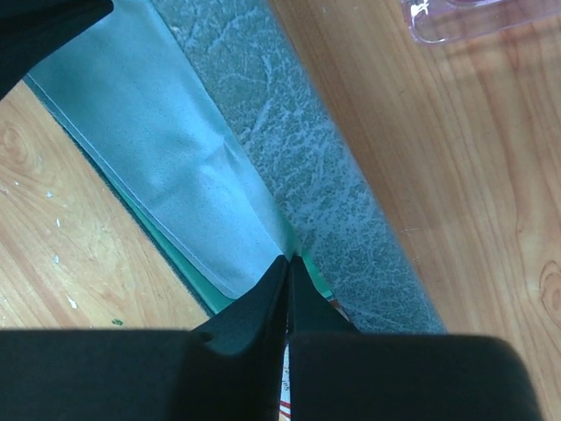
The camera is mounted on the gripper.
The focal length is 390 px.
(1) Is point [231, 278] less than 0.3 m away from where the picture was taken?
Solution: Yes
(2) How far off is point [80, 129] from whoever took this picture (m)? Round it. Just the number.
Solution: 0.15
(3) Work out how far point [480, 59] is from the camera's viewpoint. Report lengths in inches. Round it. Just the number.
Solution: 5
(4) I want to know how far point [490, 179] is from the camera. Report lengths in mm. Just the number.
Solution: 146
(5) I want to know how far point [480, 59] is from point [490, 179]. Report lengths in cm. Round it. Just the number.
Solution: 4
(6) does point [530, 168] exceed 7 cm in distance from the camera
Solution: Yes
